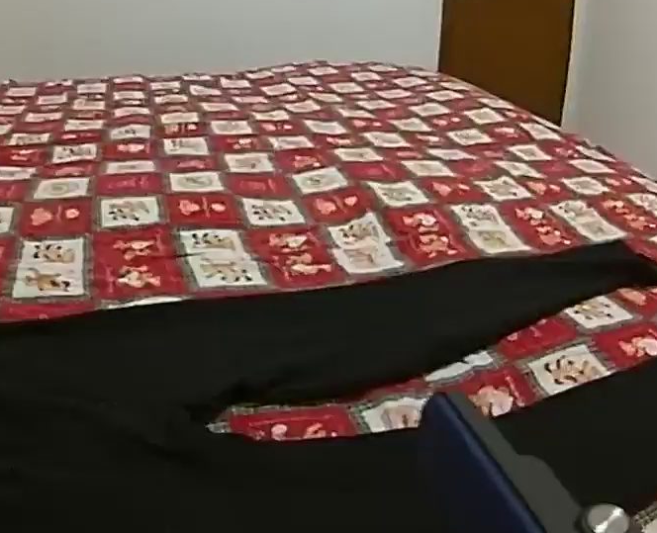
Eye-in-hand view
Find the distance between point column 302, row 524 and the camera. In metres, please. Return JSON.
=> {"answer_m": 0.367}
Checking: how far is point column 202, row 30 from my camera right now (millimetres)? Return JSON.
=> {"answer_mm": 2417}
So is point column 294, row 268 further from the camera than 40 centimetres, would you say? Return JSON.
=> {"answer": true}
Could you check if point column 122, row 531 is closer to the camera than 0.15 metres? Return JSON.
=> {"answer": false}
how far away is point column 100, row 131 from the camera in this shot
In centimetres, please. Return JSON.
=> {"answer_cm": 106.9}
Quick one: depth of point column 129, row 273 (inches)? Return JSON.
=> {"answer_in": 24.7}
